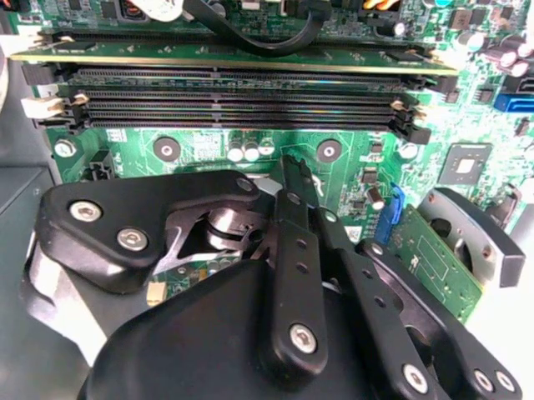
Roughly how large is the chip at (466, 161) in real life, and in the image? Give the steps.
Actual size ≈ 2.3 cm
Edges: (458, 184), (473, 143)
Apparent size = √((473 − 458)² + (184 − 143)²) = 44 px
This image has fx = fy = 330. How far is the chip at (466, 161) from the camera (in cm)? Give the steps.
Distance = focal length × actual size / apparent size = 330 × 2.3 / 44 = 17.2 cm
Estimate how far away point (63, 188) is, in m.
0.075
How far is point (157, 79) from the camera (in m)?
0.132
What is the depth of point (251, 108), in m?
0.137
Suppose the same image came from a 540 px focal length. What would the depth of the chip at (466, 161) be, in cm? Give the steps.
Distance = focal length × actual size / apparent size = 540 × 2.3 / 44 = 28.2 cm
